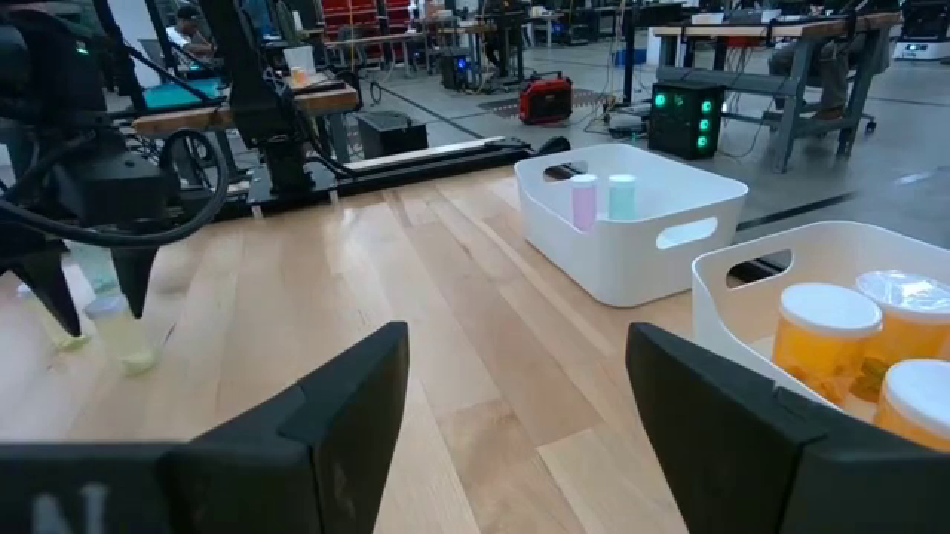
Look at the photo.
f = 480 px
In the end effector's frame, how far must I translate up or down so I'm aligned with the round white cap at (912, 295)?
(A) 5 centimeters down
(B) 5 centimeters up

A

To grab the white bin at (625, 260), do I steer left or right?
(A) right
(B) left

A

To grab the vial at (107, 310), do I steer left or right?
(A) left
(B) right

A

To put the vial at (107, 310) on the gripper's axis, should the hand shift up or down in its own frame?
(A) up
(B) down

B

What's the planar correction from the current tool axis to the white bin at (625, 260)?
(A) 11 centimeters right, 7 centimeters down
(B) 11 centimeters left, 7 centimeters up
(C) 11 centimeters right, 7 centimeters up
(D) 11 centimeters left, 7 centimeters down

A

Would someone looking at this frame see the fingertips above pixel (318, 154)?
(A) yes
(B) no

B

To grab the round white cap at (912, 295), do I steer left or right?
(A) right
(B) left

A

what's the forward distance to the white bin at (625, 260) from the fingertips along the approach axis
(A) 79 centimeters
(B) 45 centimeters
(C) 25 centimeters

C

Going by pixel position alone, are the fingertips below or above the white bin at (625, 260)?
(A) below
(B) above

A

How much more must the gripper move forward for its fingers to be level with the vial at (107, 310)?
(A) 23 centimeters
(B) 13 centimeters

A

